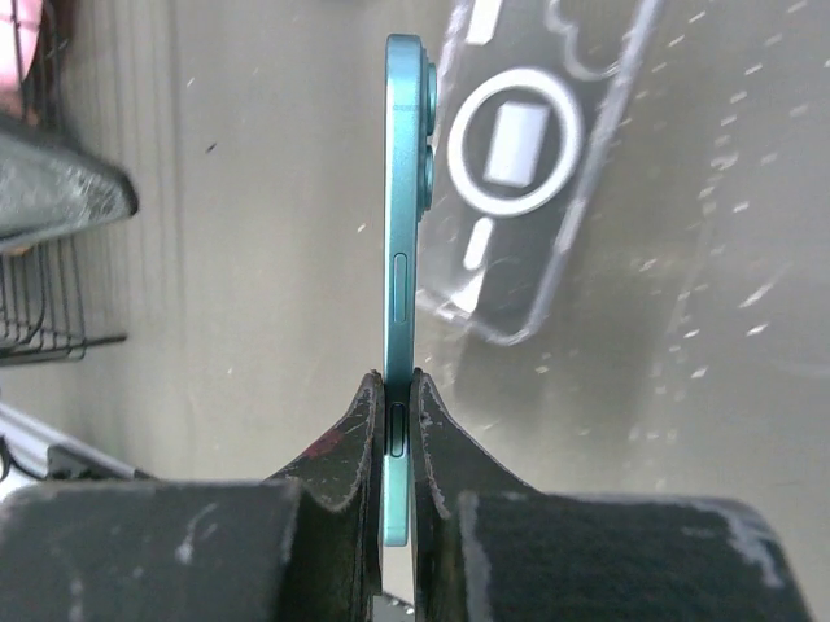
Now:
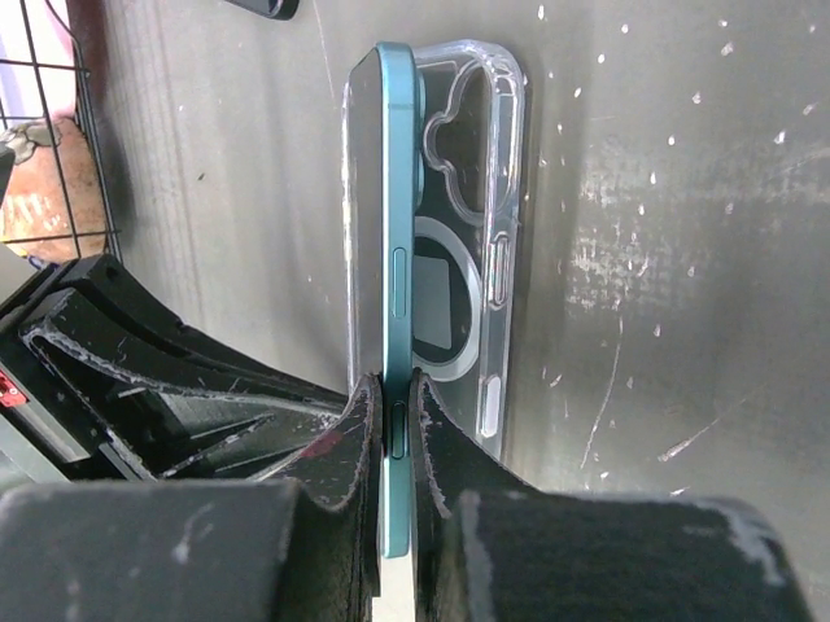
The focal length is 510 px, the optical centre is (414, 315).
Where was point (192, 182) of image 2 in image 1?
[194, 155]
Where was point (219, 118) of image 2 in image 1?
[250, 87]
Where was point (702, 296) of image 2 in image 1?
[775, 179]
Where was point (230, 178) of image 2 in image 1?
[256, 144]
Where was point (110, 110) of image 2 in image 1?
[64, 90]
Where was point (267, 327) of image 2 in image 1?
[287, 289]
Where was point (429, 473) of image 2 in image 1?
on the gripper
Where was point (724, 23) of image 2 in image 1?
out of view
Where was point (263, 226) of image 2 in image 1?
[299, 185]
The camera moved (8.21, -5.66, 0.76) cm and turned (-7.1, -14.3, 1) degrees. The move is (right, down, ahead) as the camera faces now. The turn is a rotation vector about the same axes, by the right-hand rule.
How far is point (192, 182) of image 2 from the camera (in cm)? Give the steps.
In image 1: (194, 155)
Lens distortion: small
Without the rotation = (194, 155) rotated by (7.1, 14.3, -1) degrees = (323, 100)
Disparity in x = 323 - 192 = 131 px
Pixels from centre = 323 - 414 = -91 px
Depth = (focal length * move right - pixels from centre * move ahead) / disparity = (510 * 8.21 - (-91) * 0.76) / 131 = (4187.1 - (-69.16)) / 131 = 4256.26 / 131 = 32.5 cm
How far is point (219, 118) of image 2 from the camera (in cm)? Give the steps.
In image 1: (250, 87)
Lens distortion: small
Without the rotation = (250, 87) rotated by (7.1, 14.3, -1) degrees = (372, 22)
Disparity in x = 372 - 219 = 153 px
Pixels from centre = 372 - 414 = -42 px
Depth = (focal length * move right - pixels from centre * move ahead) / disparity = (510 * 8.21 - (-42) * 0.76) / 153 = (4187.1 - (-31.92)) / 153 = 4219.02 / 153 = 27.6 cm
